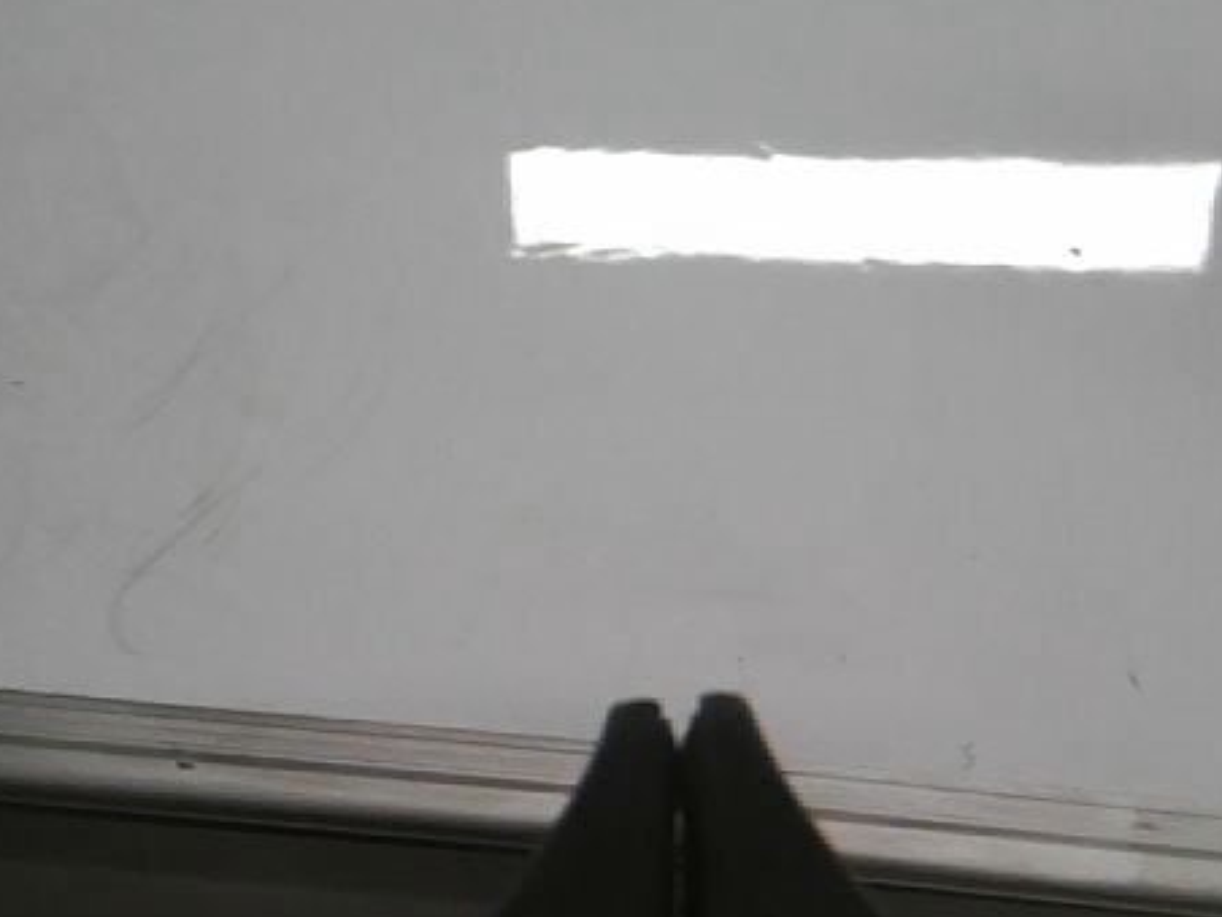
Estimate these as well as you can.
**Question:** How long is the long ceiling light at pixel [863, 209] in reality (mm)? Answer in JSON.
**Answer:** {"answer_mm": 163}

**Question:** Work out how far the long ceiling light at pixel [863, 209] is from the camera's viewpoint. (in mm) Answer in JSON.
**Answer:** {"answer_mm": 310}

